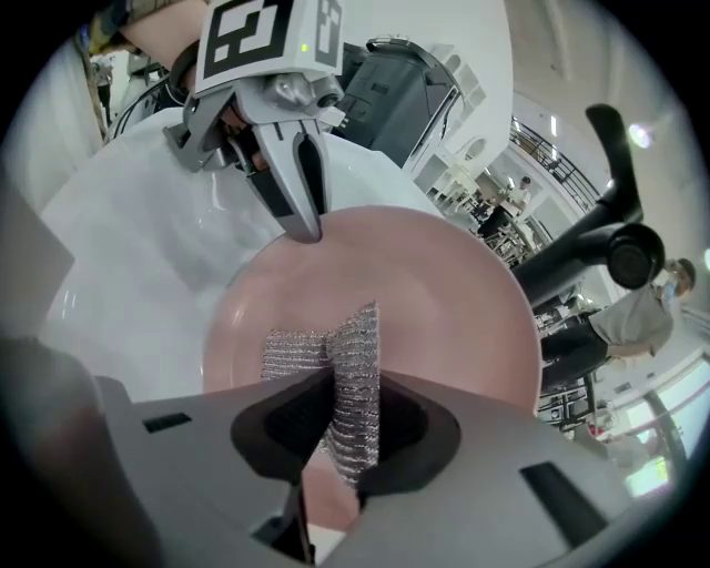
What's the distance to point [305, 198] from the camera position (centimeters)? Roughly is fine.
Around 12 centimeters.
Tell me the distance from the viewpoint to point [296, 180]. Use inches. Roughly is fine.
Around 4 inches.
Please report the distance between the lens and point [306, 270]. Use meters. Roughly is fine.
Around 0.15 meters.
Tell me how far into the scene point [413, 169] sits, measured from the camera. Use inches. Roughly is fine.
Around 42 inches.
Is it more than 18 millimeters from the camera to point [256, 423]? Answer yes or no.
Yes.
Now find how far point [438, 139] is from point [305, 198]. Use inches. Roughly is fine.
Around 55 inches.
